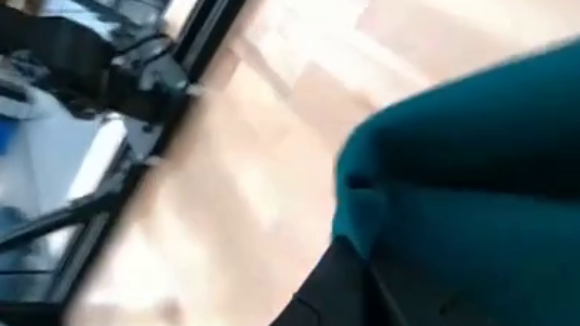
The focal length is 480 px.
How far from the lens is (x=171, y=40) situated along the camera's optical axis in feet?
2.072

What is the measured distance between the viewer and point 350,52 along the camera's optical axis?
420 millimetres

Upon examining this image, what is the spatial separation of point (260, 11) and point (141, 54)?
0.577 feet

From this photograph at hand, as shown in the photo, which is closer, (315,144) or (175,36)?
(315,144)

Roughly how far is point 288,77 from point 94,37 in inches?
9.06

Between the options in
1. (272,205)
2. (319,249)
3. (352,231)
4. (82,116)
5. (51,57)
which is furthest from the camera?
(82,116)

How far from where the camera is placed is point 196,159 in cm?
56.2

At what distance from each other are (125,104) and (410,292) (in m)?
0.561

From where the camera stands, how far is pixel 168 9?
72.8 cm

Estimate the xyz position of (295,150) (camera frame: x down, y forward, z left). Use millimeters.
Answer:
(-11, 439, -6)

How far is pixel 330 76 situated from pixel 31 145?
4160 millimetres

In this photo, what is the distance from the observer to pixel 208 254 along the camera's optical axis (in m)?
0.497

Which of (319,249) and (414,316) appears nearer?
(414,316)

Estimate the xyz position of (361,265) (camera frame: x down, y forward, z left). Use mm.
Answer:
(19, 87, -13)

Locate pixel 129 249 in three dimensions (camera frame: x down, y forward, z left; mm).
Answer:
(111, 624, 203)

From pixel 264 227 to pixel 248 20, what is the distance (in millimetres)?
252

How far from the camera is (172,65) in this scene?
1.999 feet

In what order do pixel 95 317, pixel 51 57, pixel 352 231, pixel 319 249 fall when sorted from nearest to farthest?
pixel 352 231 → pixel 319 249 → pixel 51 57 → pixel 95 317

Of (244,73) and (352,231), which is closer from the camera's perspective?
(352,231)

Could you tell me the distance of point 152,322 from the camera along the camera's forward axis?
0.543 m

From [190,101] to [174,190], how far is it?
0.369ft

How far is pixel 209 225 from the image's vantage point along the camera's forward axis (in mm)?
508

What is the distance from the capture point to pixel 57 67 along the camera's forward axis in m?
0.515
